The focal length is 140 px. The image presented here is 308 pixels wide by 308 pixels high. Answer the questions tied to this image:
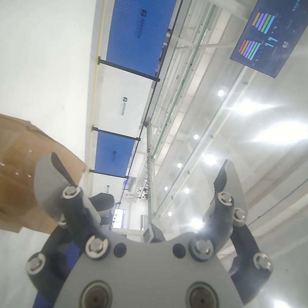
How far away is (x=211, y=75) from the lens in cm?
557.9

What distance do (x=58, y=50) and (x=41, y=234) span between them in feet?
1.466

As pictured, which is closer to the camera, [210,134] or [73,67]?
[73,67]

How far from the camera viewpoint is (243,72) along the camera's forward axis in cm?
402.7

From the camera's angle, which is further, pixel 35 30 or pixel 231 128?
pixel 231 128

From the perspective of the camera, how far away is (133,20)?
7.268ft

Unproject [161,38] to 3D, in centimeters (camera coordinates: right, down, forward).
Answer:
(13.0, -201.9, 236.3)

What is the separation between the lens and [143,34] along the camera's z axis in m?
2.329

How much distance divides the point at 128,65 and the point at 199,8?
4397 mm

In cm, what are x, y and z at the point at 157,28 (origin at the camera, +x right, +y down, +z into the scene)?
(5.3, -213.6, 228.7)

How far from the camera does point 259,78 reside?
4064 millimetres

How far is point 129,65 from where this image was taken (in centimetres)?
259.8

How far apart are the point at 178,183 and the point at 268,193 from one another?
3477mm

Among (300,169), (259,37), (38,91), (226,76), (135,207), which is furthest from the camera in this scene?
(135,207)

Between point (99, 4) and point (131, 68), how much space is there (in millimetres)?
1013

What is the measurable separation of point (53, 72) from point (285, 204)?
6.534 m

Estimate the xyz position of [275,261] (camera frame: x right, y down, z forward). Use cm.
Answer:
(520.3, 459.8, 552.4)

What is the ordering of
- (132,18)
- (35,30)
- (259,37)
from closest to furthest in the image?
(35,30)
(132,18)
(259,37)

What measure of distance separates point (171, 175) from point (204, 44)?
5948 mm

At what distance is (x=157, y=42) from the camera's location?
2.393 m

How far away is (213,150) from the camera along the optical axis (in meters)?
5.631

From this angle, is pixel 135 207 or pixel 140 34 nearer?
pixel 140 34

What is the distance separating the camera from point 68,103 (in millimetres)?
358
